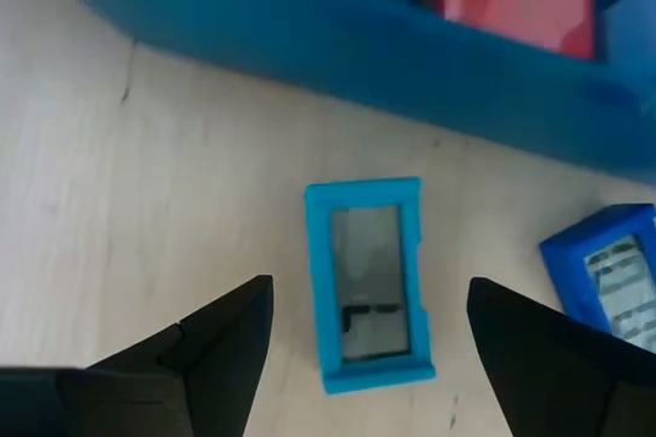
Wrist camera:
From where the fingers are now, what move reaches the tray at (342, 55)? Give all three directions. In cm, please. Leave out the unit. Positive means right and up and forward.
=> (-0.8, +6.1, +0.7)
